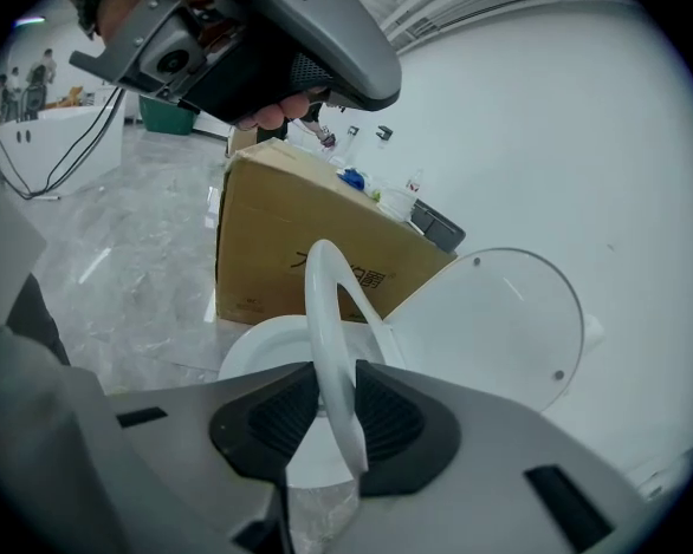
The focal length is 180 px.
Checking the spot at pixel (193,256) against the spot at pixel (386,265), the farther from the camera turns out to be the spot at pixel (193,256).
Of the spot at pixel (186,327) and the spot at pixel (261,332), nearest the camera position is the spot at pixel (261,332).
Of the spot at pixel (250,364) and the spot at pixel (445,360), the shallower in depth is the spot at pixel (250,364).
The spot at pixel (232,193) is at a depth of 36 centimetres.
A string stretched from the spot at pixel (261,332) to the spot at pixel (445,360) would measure 40 centimetres.
